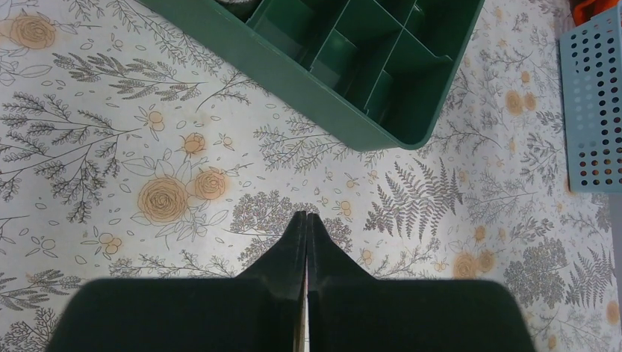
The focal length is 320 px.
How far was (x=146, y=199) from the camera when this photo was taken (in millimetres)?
269

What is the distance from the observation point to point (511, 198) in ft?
1.50

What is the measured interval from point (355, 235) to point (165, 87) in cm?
23.5

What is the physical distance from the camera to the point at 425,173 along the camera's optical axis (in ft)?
1.30

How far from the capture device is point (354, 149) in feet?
1.14

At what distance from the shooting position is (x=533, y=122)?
49.4 cm

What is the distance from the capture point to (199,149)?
0.29 meters

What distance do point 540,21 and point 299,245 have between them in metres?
0.63

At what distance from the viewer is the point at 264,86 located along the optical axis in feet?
1.03

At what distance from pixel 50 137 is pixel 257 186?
0.547 feet

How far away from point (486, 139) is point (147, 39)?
429 millimetres

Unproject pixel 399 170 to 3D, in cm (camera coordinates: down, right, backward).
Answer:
(-0.6, 10.4, -37.9)

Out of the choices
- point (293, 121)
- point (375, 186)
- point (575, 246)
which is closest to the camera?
point (293, 121)

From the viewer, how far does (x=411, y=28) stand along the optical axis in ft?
1.31

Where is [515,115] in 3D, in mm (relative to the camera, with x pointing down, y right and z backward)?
(-91, 308, -478)

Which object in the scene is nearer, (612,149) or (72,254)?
(72,254)

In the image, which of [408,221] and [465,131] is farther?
[465,131]

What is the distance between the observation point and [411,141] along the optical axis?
297 mm

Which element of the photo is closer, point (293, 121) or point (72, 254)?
point (72, 254)

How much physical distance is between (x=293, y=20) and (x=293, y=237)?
289 millimetres

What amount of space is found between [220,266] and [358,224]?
14.9 centimetres

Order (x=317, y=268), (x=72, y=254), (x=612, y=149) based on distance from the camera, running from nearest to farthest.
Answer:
(x=317, y=268) → (x=72, y=254) → (x=612, y=149)

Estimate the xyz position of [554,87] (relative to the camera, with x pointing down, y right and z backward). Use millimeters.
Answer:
(-146, 405, -526)
